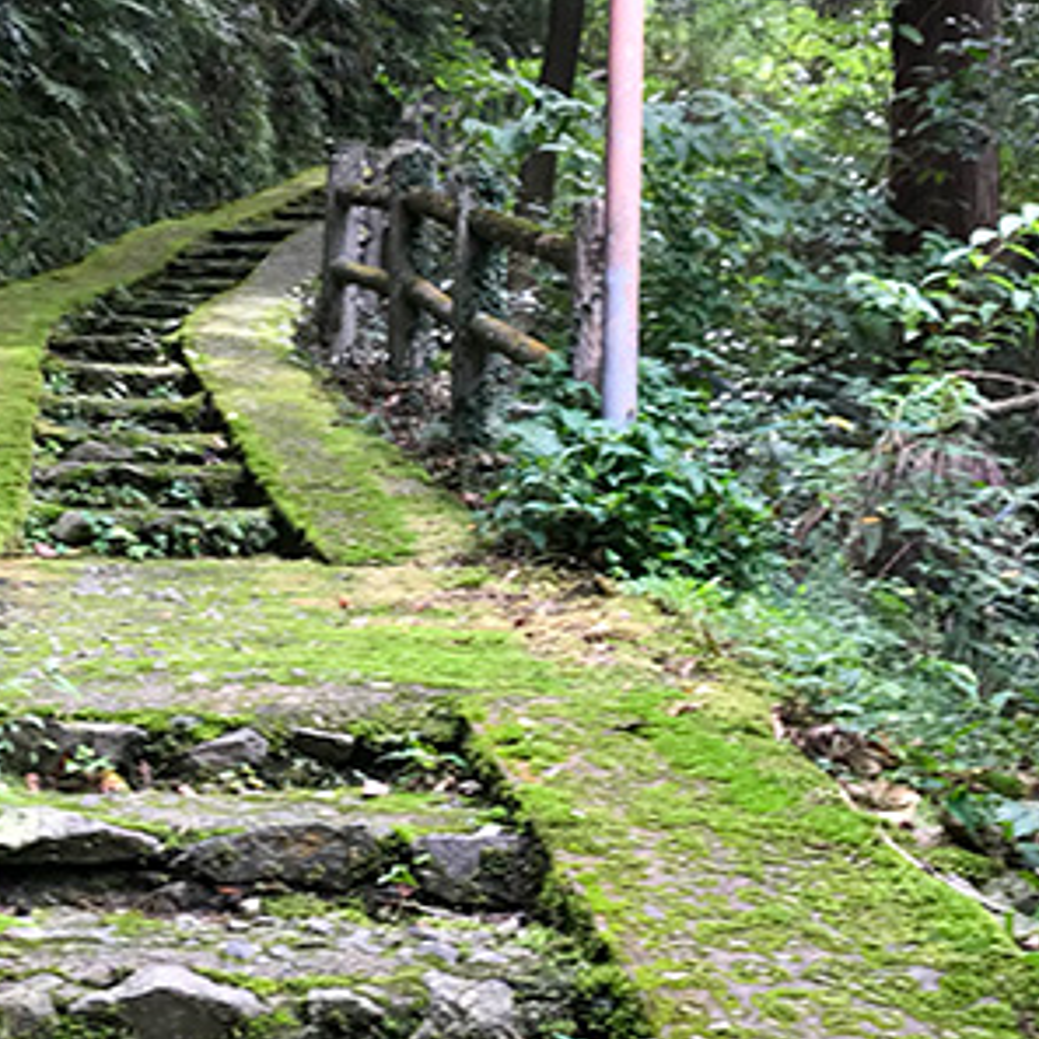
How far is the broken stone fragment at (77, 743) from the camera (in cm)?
335.9
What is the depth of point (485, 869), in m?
2.963
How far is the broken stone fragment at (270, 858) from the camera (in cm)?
296.3
